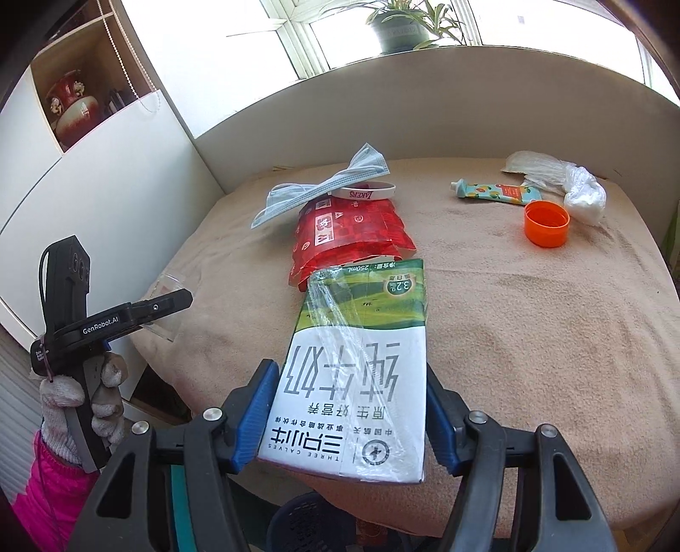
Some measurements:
distance from camera to point column 273, row 231, in inches? No need to be exact.
Answer: 14 in.
From the camera's point of view, is point column 334, row 469 or point column 126, row 211 farther away?
Answer: Point column 126, row 211.
Checking: how far is point column 347, row 178 from my camera right now, in inches? No need to be exact.
Answer: 11 in.
Tell me the distance between the camera and point column 299, row 90. Use inches. No need to be exact.
Answer: 15 in.
How much distance separates the camera from point column 386, row 295, in inches? No need to be exact.
Answer: 5 in.
How much is the distance from point column 273, row 231 to point column 347, row 178, in inches? No need to be exact.
Answer: 5 in.
